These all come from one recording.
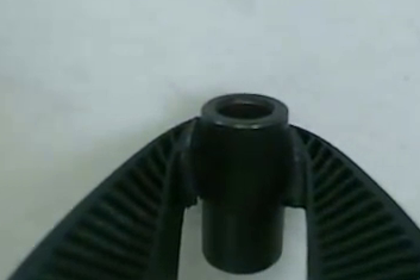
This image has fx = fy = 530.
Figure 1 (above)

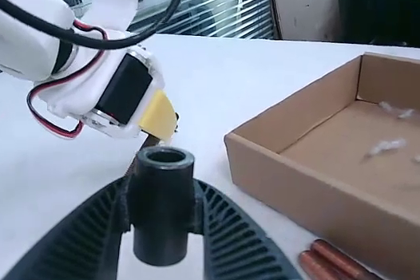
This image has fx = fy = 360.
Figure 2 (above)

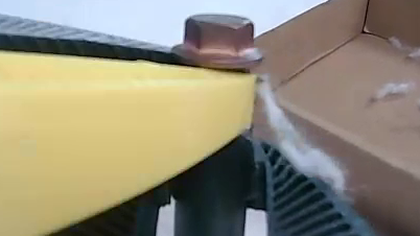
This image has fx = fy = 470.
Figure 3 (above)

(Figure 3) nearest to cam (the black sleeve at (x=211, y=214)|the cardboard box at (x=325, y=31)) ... black sleeve
